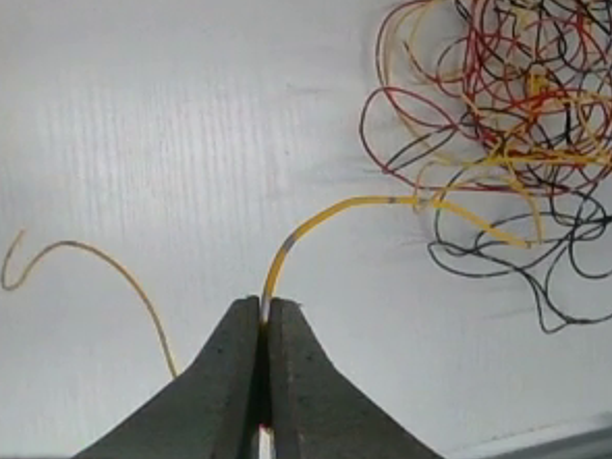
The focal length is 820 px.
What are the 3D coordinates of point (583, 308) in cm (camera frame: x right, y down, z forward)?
(16.2, 4.7, 49.2)

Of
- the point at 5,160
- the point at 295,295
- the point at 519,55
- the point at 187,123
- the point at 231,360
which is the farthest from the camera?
the point at 519,55

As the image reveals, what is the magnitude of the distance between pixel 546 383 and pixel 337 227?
0.167m

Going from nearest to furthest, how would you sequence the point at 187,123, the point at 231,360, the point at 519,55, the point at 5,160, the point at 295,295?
the point at 231,360 < the point at 5,160 < the point at 187,123 < the point at 295,295 < the point at 519,55

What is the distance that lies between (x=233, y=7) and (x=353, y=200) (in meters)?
0.116

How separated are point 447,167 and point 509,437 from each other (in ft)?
0.540

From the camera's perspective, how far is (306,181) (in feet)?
1.370

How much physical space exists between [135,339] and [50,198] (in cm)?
8.0

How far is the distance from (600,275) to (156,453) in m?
0.456

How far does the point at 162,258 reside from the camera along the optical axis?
39.4 cm

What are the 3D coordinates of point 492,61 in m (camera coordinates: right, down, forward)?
(0.099, -0.092, 0.450)

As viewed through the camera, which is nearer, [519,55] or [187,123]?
[187,123]

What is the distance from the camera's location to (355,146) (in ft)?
1.397

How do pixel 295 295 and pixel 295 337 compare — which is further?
pixel 295 295

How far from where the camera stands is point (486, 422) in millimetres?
475

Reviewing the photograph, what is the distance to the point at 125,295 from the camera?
389 mm

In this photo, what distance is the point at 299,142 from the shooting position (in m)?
0.414

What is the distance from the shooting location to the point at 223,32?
0.394m

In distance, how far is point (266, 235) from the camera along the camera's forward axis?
413 millimetres

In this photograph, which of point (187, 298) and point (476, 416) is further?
point (476, 416)

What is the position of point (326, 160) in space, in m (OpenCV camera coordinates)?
(0.008, -0.035, 0.421)

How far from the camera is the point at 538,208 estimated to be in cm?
47.1

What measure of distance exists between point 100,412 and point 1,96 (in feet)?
0.515
